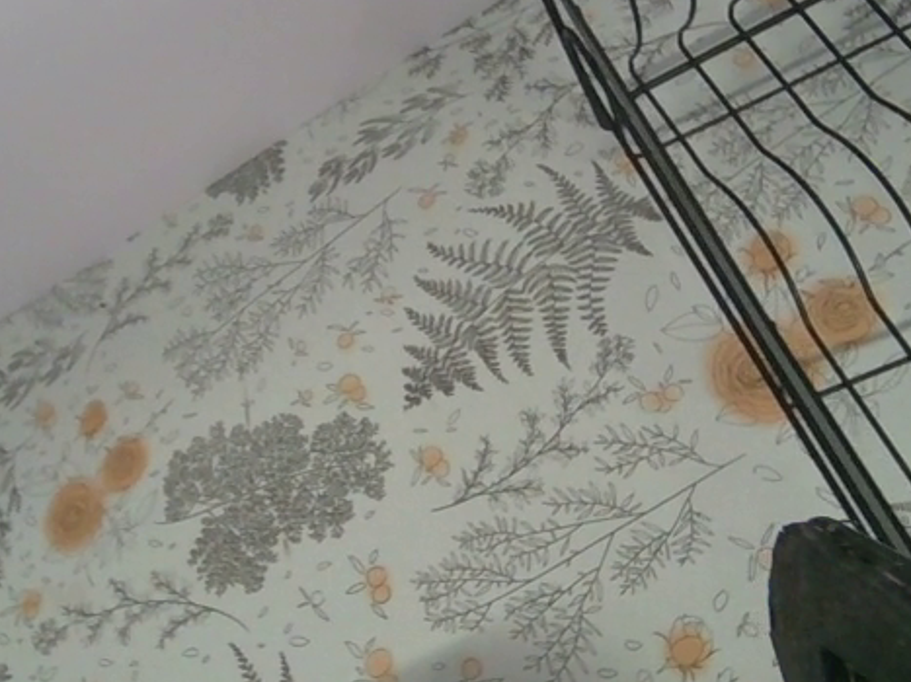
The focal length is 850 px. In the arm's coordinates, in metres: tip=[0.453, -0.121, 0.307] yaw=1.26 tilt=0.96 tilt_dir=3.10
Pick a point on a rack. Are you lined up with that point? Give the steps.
Rack: pixel (890, 151)
Going straight down, the gripper lands at: (642, 656)
Offset right in the image ≈ 0.141 m
Offset up in the image ≈ 0.205 m
Image right, in the arm's axes = (cos(yaw), sin(yaw)) = (cos(1.26), sin(1.26)) = (0.306, 0.952)
Image up, in the arm's axes = (-sin(yaw), cos(yaw)) = (-0.952, 0.306)
Move = offset right × image right + offset up × image up = 0.141 × (0.306, 0.952) + 0.205 × (-0.952, 0.306) = (-0.152, 0.197) m
New position = tip + move = (0.453, -0.121) + (-0.152, 0.197) = (0.301, 0.076) m
Length of the move = √((-0.152)² + 0.197²) = 0.249 m
Lined up (within 0.02 m)? 0.249 ≥ 0.02, so no
